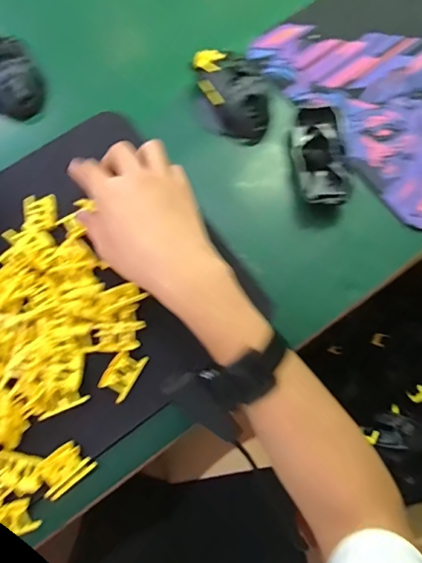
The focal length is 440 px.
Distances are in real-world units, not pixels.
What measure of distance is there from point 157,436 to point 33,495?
0.12 meters

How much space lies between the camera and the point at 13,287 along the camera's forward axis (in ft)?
1.38

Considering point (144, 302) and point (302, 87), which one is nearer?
point (144, 302)

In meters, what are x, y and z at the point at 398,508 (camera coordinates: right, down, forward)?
(0.144, 0.174, 0.339)

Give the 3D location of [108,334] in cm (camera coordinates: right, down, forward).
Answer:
(-9.7, 5.0, 42.0)

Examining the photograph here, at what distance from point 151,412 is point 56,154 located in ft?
0.93

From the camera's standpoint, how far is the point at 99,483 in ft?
1.29

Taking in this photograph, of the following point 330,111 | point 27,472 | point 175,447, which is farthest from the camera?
point 175,447

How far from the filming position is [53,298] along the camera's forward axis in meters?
0.42

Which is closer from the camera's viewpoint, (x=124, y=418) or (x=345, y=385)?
(x=124, y=418)

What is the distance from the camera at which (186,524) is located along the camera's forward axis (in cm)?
52.9

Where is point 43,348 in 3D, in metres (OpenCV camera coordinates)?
(-0.153, 0.061, 0.403)

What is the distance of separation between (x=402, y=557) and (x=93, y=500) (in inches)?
9.92

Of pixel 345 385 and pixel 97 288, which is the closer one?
pixel 97 288

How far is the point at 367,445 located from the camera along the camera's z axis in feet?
1.13

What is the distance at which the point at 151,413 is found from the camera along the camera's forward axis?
0.41 metres

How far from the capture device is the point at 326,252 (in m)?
0.46

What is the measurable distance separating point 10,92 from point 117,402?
1.245 feet

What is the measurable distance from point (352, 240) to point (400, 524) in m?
0.26

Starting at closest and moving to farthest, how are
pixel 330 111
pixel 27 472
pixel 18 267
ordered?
pixel 27 472
pixel 18 267
pixel 330 111

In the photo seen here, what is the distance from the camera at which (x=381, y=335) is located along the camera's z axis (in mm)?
845

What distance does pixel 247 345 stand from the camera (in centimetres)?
33.0

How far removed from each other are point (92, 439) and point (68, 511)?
0.06 metres
